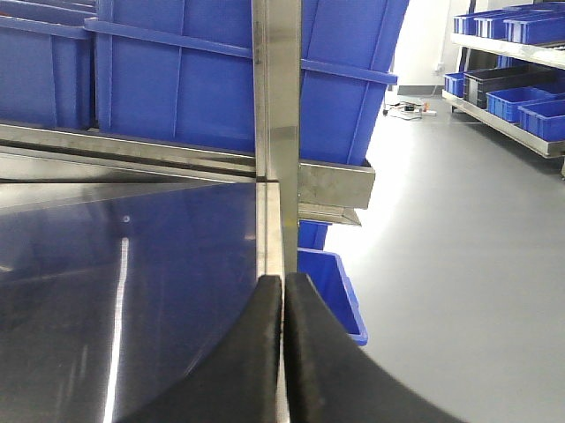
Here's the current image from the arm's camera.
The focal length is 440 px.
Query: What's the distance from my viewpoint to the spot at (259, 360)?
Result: ~7.5 centimetres.
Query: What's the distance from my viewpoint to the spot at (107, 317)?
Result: ~35.9 centimetres.
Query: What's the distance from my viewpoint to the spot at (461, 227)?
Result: ~219.5 centimetres.
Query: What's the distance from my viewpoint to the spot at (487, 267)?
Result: ~186.6 centimetres.
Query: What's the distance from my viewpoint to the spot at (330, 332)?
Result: ~8.6 centimetres.
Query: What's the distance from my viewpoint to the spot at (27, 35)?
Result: ~64.0 centimetres.
